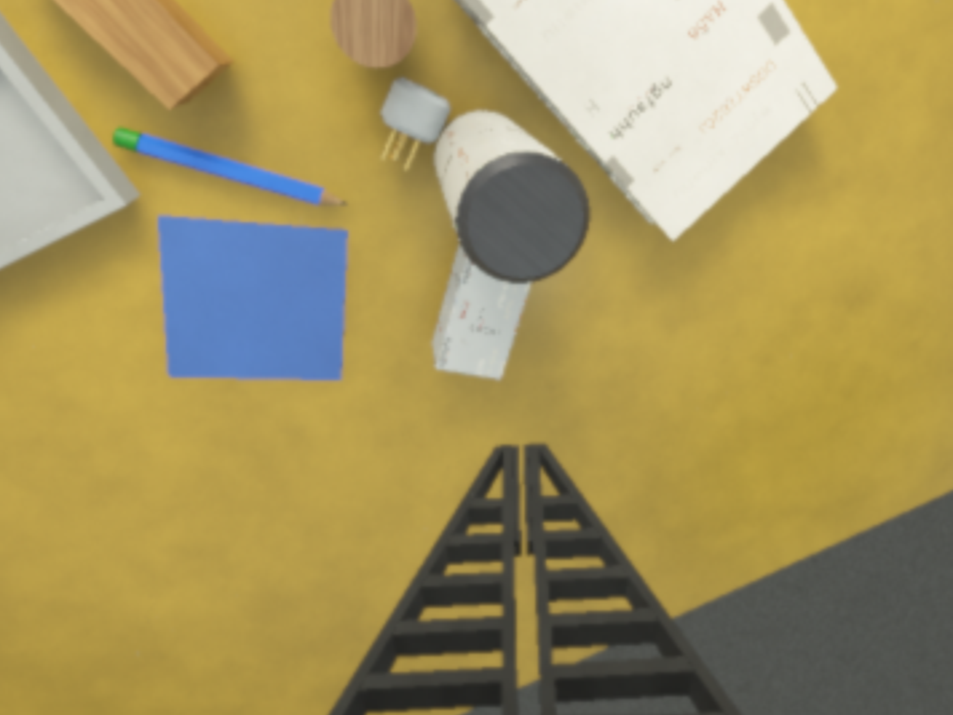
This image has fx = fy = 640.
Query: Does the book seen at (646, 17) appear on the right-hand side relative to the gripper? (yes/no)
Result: yes
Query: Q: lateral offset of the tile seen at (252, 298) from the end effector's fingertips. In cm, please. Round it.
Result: 15 left
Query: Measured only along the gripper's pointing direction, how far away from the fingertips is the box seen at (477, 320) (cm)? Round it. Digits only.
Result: 22
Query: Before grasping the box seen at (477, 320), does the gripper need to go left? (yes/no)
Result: yes
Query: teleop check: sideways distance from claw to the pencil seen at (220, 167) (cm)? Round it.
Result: 15 left
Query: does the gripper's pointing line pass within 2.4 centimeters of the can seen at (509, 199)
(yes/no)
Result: yes
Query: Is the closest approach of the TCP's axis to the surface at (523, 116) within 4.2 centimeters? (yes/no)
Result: yes
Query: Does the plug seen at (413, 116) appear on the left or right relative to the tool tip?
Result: left
